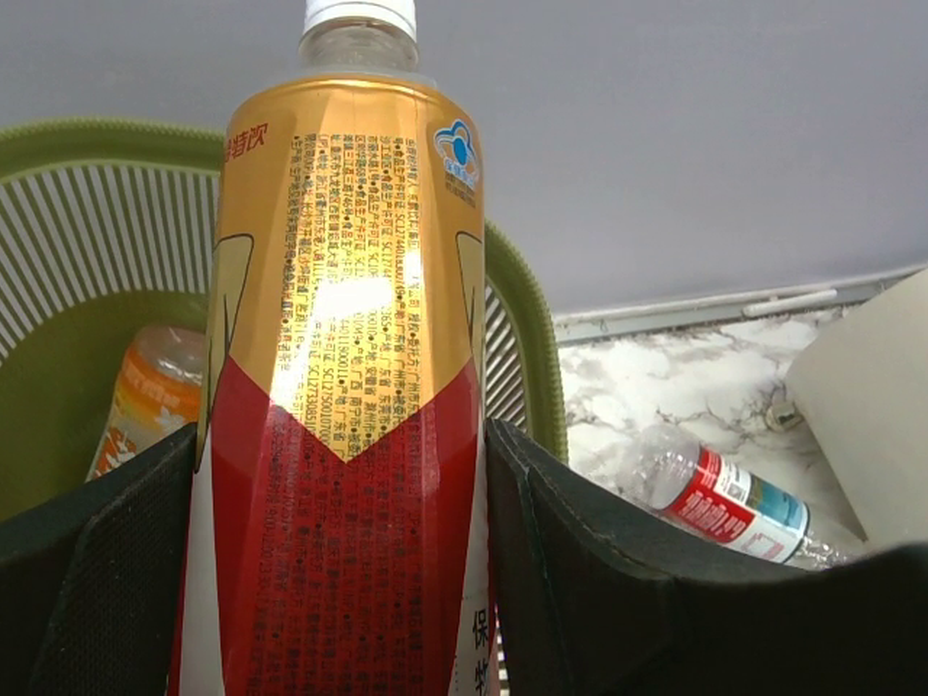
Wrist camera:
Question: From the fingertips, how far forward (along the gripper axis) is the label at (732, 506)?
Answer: 0.13 metres

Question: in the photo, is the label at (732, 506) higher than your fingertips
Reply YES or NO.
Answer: NO

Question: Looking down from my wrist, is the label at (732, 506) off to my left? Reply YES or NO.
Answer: NO

